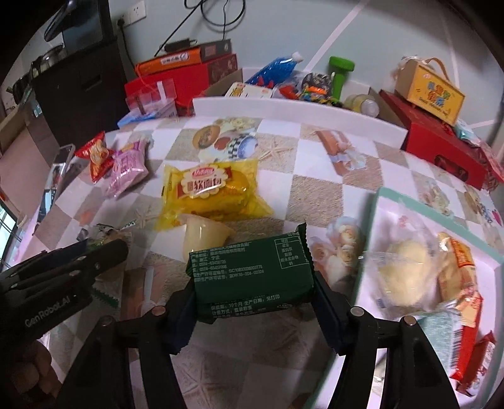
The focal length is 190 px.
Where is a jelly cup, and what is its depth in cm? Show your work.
Position in the image: (202, 236)
Endpoints: (184, 238), (231, 233)
Size in the image = sqrt((231 - 184)^2 + (238 - 233)^2) = 47 px
True size: about 3.9 cm
Distance = focal length * true size / size in the image = 190 * 3.9 / 47 = 15.8 cm
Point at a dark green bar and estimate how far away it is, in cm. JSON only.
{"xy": [252, 277], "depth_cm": 10.1}
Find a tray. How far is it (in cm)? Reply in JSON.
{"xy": [421, 210], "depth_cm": 15.9}
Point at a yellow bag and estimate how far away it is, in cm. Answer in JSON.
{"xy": [214, 192], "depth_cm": 16.2}
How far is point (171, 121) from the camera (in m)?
0.288
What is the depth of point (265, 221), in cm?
18.9
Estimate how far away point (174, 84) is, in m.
0.374
